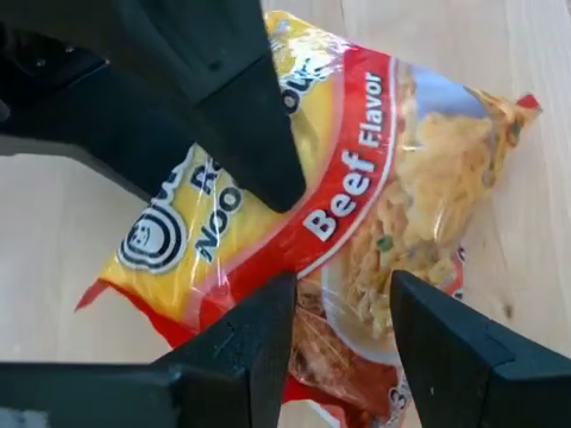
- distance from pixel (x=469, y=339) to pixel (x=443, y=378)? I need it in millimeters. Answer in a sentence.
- The distance of pixel (x=469, y=339) from pixel (x=443, y=378) is about 11 mm.
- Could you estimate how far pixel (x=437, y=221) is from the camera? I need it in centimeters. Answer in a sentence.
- Pixel (x=437, y=221) is at a depth of 10.6 cm.
